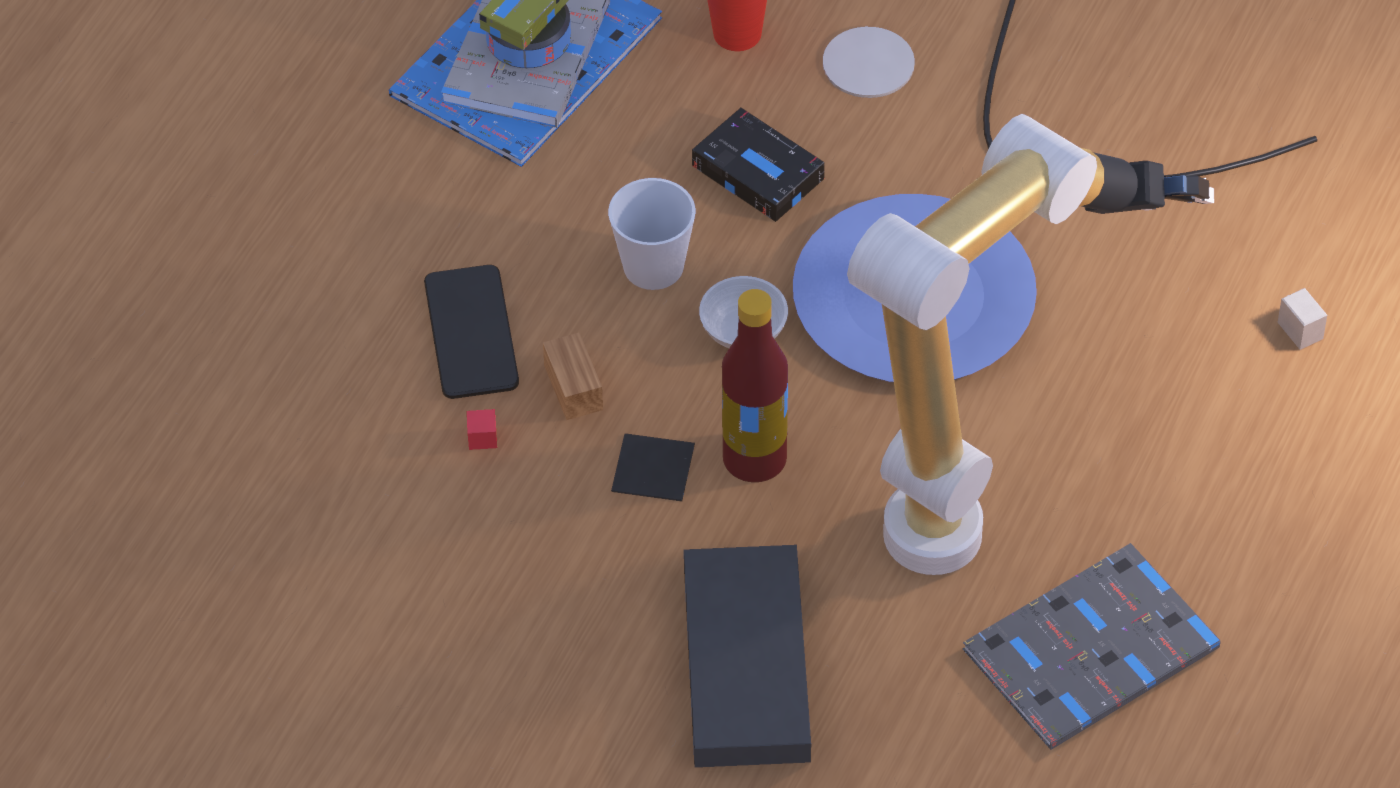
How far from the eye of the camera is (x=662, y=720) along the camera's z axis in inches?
146.41

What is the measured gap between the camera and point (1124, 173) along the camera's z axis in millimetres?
3743

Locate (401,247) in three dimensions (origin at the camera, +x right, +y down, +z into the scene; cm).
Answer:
(-28.9, -14.2, 405.2)

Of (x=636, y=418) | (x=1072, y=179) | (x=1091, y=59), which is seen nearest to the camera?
(x=1072, y=179)

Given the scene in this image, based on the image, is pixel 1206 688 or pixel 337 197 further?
pixel 337 197

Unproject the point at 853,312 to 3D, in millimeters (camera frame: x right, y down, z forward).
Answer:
(147, -78, 3992)

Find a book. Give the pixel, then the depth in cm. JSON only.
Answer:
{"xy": [1091, 645], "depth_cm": 374.9}

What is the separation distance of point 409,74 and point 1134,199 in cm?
80.7

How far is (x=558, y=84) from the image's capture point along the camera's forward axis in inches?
163.08

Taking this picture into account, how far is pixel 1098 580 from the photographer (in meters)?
3.79

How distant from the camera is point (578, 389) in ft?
12.79

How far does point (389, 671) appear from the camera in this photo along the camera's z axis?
3.75 meters

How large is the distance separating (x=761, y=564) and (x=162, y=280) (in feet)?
2.23

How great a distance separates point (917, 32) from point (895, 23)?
0.03 meters

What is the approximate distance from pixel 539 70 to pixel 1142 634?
2.856 ft

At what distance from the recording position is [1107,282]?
401.6cm

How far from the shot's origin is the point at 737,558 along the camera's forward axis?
12.420 feet

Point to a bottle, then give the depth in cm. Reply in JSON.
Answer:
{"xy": [754, 394], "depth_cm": 376.9}

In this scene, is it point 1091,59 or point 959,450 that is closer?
point 959,450
